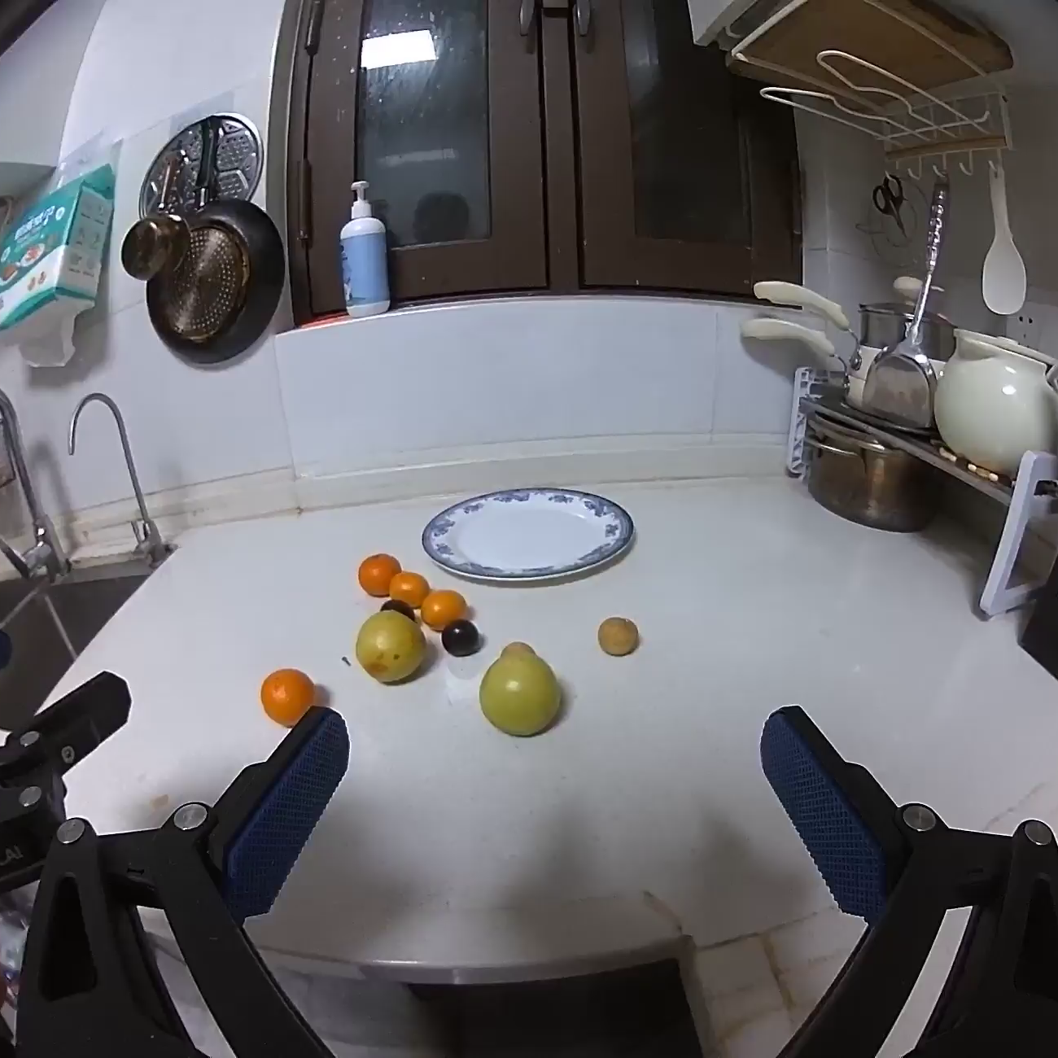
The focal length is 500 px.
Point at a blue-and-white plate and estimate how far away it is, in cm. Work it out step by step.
Pixel: (518, 534)
Edges: (422, 540), (633, 530)
Span in pixels = sqrt((633 - 422)**2 + (540 - 530)**2) = 211 px
True span ~ 21.7 cm
Depth = focal length * true span / span in pixels = 500 * 21.7 / 211 = 51.4 cm
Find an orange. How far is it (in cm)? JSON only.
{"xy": [287, 692], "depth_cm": 27.8}
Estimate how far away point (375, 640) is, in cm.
31.3
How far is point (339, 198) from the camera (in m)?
0.499
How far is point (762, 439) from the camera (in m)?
0.673
